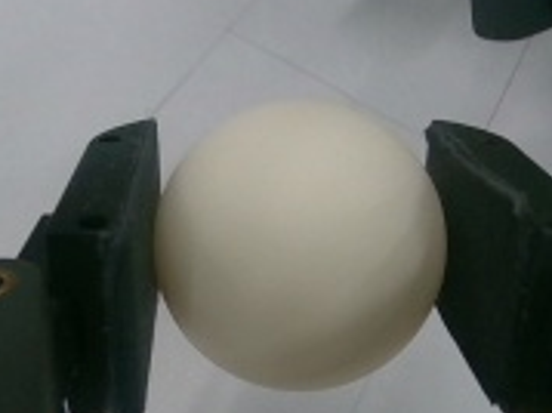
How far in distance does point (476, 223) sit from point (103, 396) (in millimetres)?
57

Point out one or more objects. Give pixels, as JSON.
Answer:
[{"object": "cream-white ball", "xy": [297, 241]}]

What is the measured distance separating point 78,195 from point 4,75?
131mm

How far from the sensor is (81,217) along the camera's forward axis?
0.08 meters

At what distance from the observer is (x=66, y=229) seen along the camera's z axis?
80 mm

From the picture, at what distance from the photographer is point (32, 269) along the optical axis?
0.08 m

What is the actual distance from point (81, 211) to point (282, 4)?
0.578ft

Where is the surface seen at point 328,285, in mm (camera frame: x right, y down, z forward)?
(7, 10, 87)

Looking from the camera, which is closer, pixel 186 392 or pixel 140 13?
pixel 186 392

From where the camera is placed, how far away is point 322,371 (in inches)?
3.66

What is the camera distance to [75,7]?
0.22 metres

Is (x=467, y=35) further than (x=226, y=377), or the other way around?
(x=467, y=35)

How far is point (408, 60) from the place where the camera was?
9.47 inches

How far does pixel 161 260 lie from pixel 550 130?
179 millimetres

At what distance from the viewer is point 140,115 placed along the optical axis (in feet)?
0.67

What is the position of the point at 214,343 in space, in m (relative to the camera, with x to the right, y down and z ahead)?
(-0.009, 0.020, 0.096)

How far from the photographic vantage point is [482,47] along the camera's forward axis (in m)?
0.25

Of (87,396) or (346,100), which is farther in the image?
(346,100)
